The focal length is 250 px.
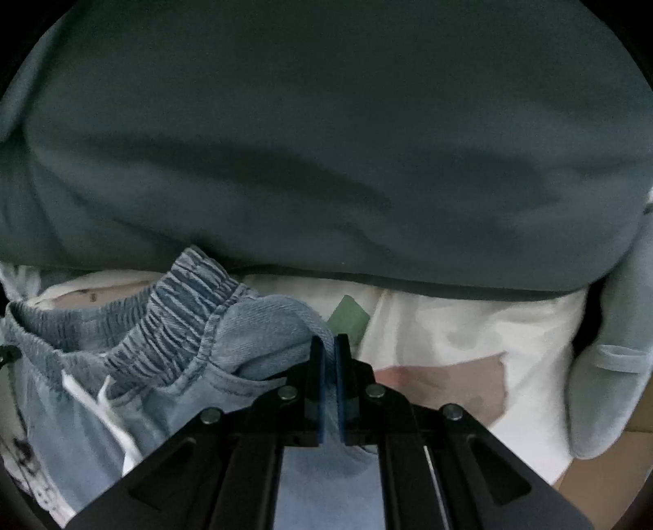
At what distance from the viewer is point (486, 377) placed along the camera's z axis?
178 millimetres

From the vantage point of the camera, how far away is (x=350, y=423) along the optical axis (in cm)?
6.8

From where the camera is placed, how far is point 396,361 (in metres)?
0.204

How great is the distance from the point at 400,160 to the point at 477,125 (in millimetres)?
29

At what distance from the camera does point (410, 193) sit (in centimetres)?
8.6

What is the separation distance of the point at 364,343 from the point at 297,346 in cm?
10.6

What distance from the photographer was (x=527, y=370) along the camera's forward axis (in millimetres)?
165

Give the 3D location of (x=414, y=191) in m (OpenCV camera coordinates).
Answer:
(0.032, -0.031, 0.084)

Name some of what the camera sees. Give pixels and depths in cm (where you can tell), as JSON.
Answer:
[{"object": "trousers", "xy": [261, 326]}, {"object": "bulky dark grey-green quilt", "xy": [327, 142], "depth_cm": 7.2}]

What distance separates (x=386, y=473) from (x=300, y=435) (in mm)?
29

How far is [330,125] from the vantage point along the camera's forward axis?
0.066m

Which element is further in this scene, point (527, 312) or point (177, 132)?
point (527, 312)

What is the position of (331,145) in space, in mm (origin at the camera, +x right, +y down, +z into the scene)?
(1, -42, 73)

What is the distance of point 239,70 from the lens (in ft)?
0.163

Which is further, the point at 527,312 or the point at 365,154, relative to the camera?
the point at 527,312

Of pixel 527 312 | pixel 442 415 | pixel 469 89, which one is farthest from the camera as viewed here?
pixel 527 312

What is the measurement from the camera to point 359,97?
0.181ft
